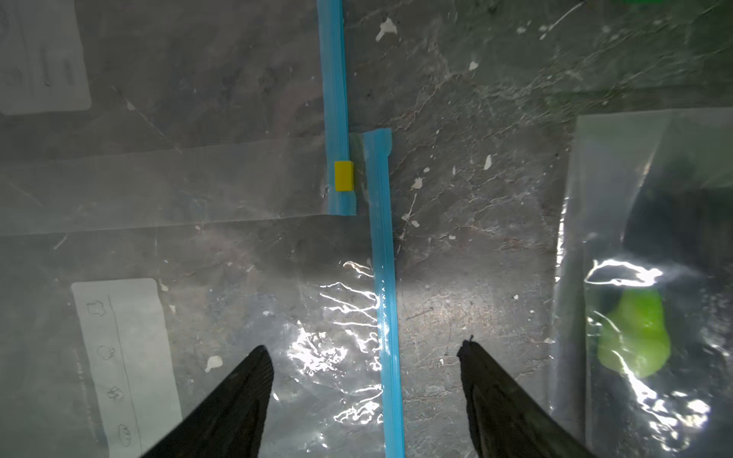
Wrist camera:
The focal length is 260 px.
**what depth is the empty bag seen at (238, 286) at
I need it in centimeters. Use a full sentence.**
In this image, the depth of the empty bag seen at (238, 286) is roughly 14.4 cm.

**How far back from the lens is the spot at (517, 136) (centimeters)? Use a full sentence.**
From where the picture was taken, the spot at (517, 136) is about 12.9 cm away.

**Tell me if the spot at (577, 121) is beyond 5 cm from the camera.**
Yes

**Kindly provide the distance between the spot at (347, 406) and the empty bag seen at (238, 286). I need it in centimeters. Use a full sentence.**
The spot at (347, 406) and the empty bag seen at (238, 286) sit about 9.2 cm from each other.

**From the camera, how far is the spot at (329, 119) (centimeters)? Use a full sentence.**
Relative to the camera, the spot at (329, 119) sits at a depth of 13.0 cm.

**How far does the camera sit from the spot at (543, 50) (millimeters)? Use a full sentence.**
Looking through the camera, the spot at (543, 50) is about 123 mm away.

